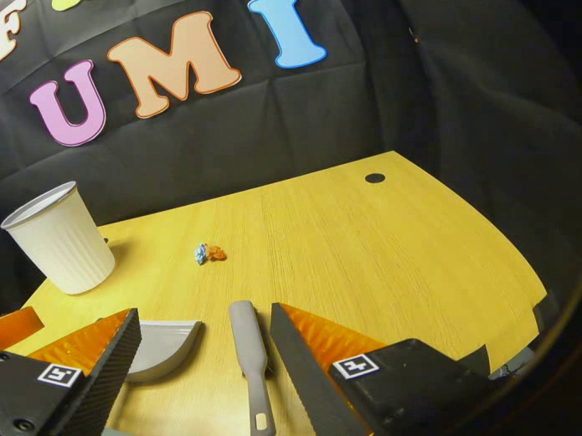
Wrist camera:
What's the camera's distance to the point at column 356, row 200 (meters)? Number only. 0.715
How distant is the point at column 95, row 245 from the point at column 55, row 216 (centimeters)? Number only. 14.6
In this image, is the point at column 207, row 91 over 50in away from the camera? nope
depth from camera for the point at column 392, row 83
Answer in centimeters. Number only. 84.9
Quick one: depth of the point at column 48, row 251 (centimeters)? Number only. 43.1
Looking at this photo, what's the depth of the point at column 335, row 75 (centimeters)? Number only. 79.8
